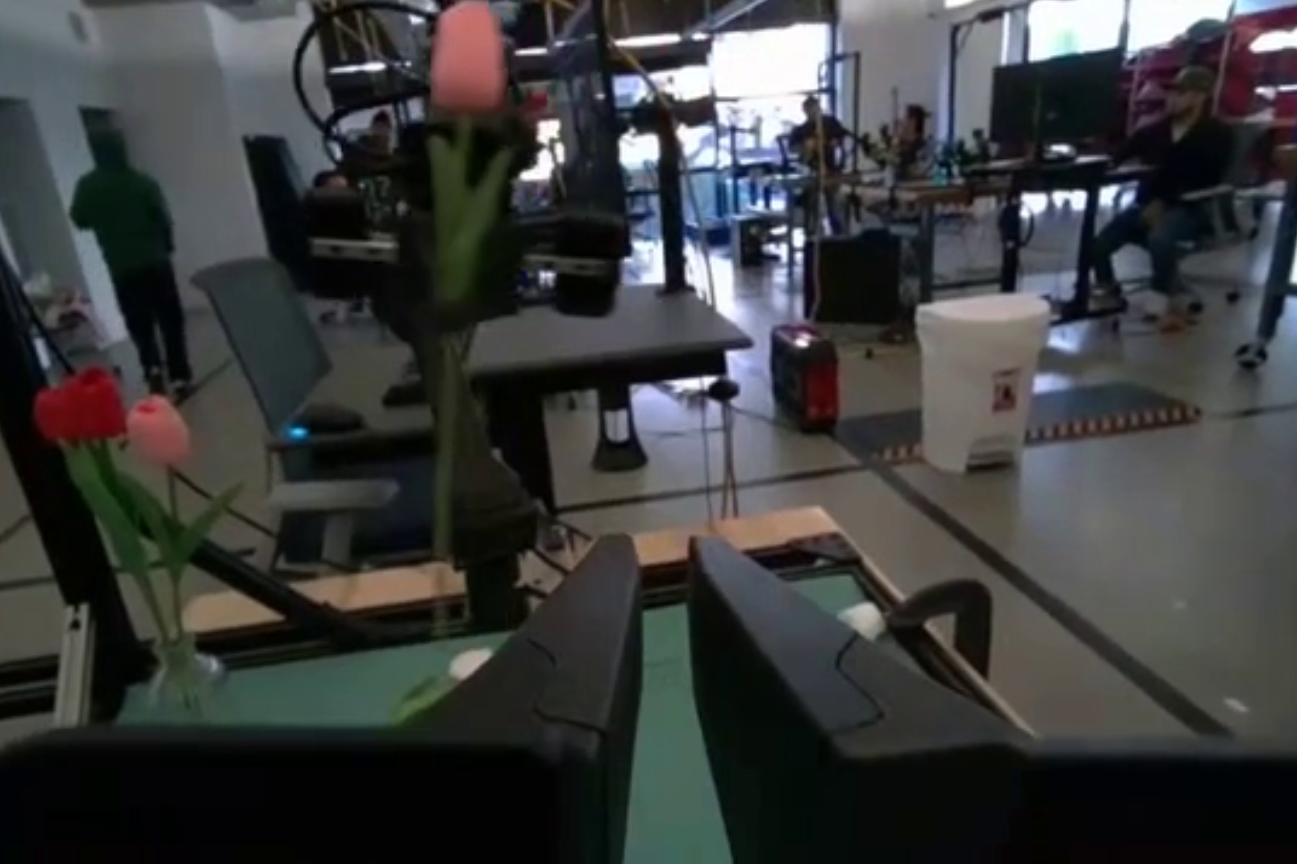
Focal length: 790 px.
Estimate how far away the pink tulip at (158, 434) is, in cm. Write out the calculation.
Real size ≈ 4.5 cm
Edges: (141, 400), (174, 465)
Apparent size = √((174 - 141)² + (465 - 400)²) = 73 px
Depth = focal length × real size / apparent size = 790 × 4.5 / 73 = 48.7 cm
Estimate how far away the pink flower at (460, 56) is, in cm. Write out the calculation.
Real size ≈ 3.6 cm
Edges: (434, 56), (502, 56)
Apparent size = 502 - 434 = 68 px
Depth = focal length × real size / apparent size = 790 × 3.6 / 68 = 41.8 cm
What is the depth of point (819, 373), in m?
3.46
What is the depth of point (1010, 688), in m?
1.89
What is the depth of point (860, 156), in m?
5.22
